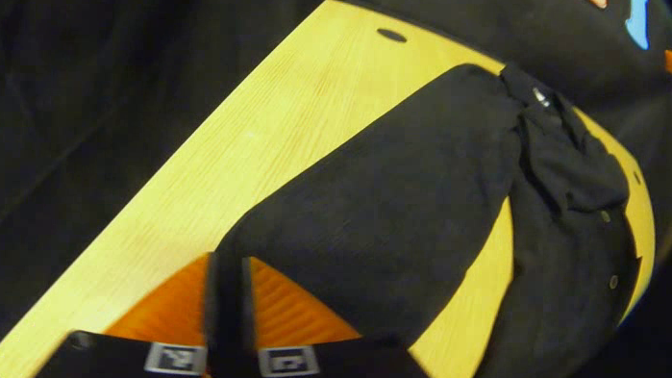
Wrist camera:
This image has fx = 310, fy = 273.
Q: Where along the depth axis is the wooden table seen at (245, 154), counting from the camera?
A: About 7.7 inches
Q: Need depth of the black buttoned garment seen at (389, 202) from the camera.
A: About 7.9 inches
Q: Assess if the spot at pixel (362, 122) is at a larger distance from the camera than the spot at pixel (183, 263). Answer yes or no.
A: Yes
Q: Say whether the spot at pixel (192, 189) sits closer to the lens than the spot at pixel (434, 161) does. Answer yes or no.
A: Yes
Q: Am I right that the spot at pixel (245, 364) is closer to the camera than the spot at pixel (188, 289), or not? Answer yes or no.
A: Yes
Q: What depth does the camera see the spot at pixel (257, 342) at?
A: About 3.2 inches
